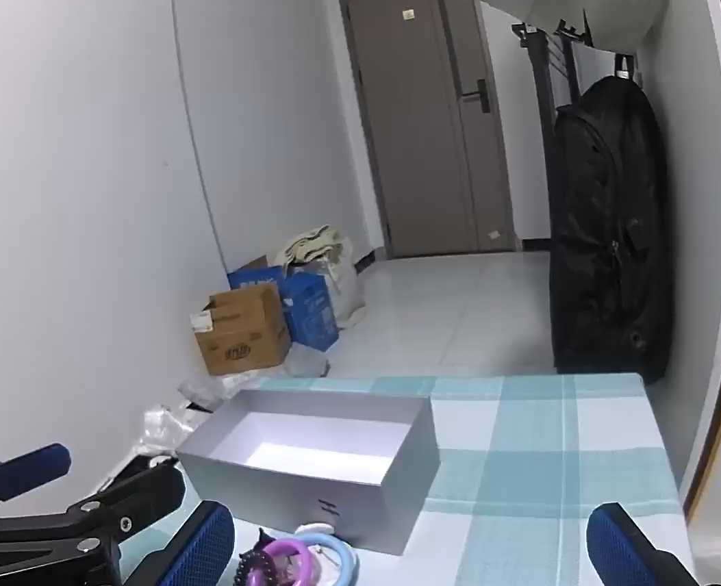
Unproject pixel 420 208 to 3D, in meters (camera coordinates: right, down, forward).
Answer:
(0.361, -0.540, 2.617)

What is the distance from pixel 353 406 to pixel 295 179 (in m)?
1.81

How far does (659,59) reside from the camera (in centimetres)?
35.7

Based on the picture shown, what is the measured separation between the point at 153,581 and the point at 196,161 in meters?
1.53

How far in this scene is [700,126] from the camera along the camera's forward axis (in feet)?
0.96

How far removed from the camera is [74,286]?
95.1 cm

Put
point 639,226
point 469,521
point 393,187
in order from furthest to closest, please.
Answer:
point 393,187 > point 639,226 > point 469,521

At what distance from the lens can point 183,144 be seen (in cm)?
132.4

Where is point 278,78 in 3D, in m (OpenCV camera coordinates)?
(-0.418, -1.059, 1.848)

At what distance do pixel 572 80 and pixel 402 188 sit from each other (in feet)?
4.80

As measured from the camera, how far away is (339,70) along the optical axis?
7.931 ft

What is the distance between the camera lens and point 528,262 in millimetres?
2212

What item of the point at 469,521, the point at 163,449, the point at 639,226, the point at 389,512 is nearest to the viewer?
the point at 389,512

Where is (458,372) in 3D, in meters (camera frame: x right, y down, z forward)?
(0.298, 0.241, 1.247)

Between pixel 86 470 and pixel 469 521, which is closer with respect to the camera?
pixel 469 521

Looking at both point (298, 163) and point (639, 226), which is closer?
point (639, 226)

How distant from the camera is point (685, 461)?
35.1 cm

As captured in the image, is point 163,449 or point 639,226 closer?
point 639,226

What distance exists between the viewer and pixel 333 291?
1686mm

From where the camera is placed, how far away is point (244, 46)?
1.61 metres

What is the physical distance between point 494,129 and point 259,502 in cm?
243.8

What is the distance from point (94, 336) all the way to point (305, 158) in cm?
139.5

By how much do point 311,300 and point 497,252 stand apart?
1442 millimetres
